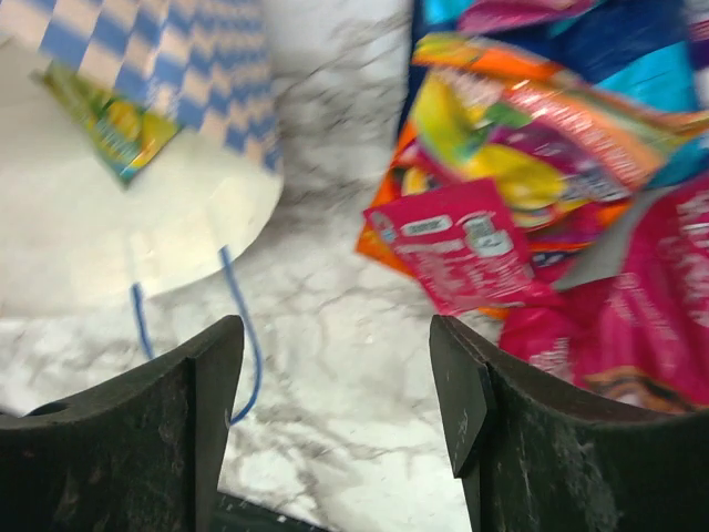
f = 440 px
**Question:** Tell me how far the end effector's fingertips are from the small pink packet at x=454, y=233. A rough figure will do. Spell it out.
**Answer:** eleven centimetres

**Question:** what depth is the green packet at x=129, y=133 at
A rough figure will do. Spell it out.
**Answer:** thirty-three centimetres

**Question:** distance left right from fingers to the green packet at x=129, y=133? A rough figure will do. Spell it out.
**Answer:** left: sixteen centimetres

